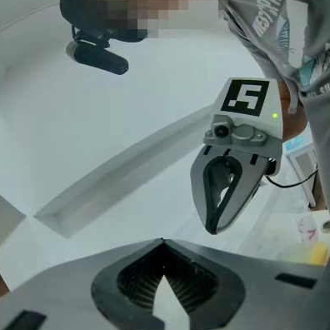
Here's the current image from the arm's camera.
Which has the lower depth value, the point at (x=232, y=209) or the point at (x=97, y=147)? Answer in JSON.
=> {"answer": "point at (x=232, y=209)"}
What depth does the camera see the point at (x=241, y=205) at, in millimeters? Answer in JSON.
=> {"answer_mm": 109}
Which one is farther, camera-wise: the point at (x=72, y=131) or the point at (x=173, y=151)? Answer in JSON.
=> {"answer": "point at (x=173, y=151)"}
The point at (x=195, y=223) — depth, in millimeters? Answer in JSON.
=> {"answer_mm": 591}
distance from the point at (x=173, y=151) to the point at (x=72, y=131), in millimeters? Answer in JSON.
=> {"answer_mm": 476}
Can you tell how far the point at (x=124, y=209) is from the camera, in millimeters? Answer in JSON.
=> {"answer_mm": 549}
